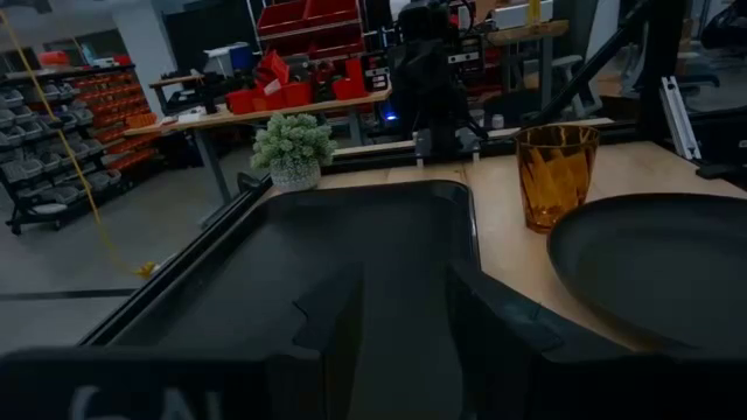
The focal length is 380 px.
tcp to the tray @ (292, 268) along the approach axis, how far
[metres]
0.315 m
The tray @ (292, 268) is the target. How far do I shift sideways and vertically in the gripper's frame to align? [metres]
left by 0.114 m / down by 0.166 m
